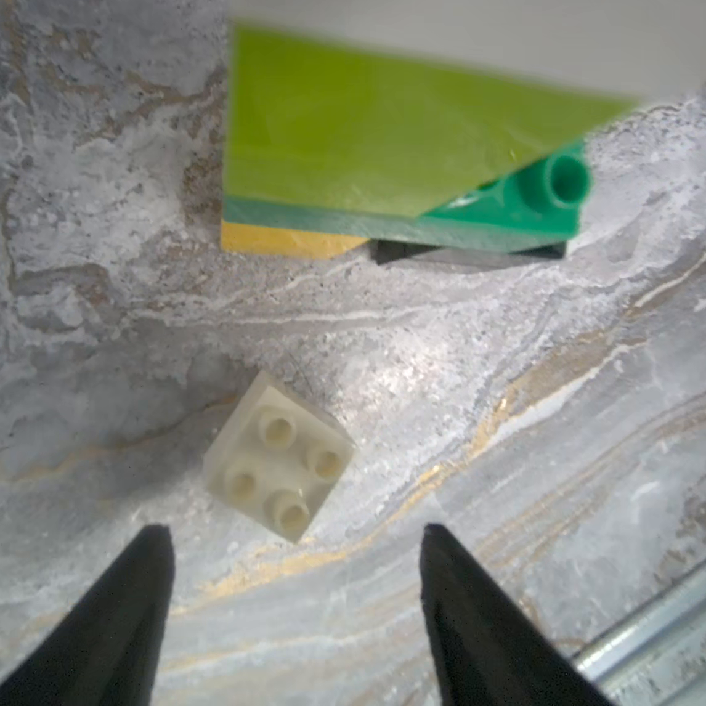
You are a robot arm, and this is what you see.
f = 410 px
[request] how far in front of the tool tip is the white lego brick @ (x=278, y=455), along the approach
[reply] 22 mm
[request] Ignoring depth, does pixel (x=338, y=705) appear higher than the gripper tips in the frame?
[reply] no
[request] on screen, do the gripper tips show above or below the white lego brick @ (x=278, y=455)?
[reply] below
